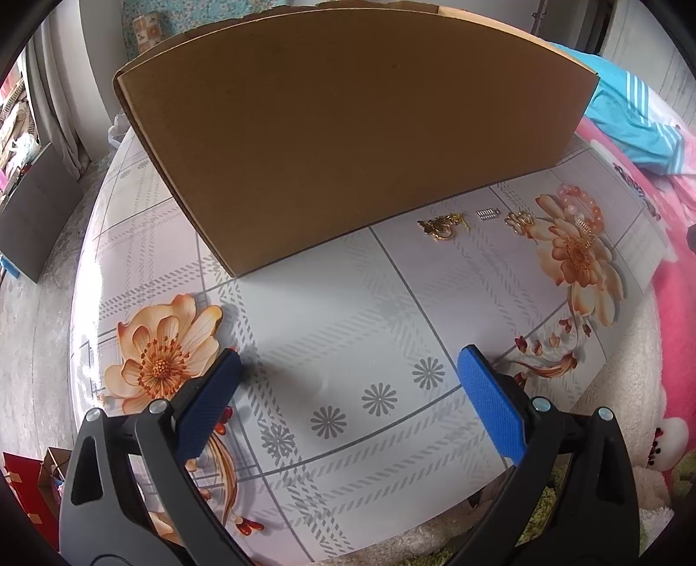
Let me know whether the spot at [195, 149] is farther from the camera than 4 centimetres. yes
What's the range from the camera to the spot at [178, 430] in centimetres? approx. 6.2 centimetres
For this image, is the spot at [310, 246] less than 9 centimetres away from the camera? no
